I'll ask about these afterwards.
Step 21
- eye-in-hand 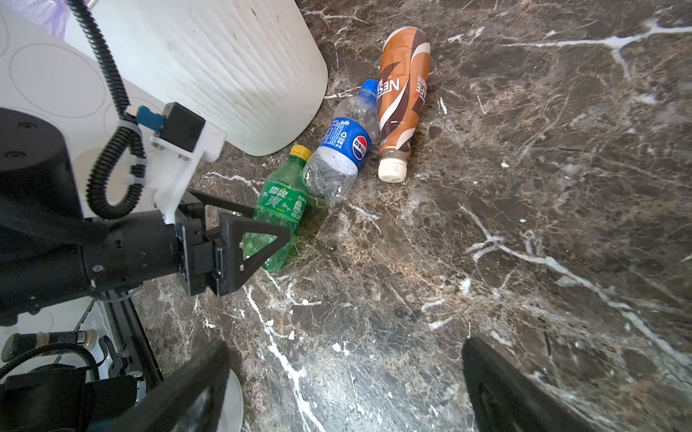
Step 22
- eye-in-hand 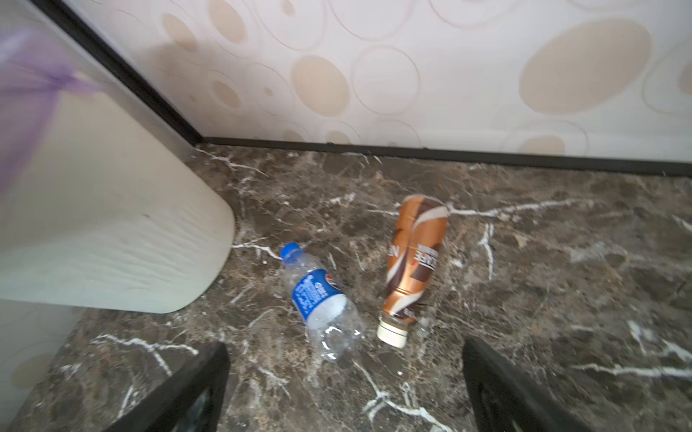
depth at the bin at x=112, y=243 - 271mm
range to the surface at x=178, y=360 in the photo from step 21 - 370mm
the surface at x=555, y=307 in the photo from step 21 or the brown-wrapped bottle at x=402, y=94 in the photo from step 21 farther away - the brown-wrapped bottle at x=402, y=94 in the photo from step 21
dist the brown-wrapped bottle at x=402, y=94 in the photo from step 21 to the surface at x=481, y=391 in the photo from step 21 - 259mm
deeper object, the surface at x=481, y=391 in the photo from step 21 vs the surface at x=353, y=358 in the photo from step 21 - the surface at x=353, y=358 in the photo from step 21
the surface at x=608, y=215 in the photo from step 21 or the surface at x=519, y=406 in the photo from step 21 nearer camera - the surface at x=519, y=406 in the photo from step 21
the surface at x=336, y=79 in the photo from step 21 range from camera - 409mm
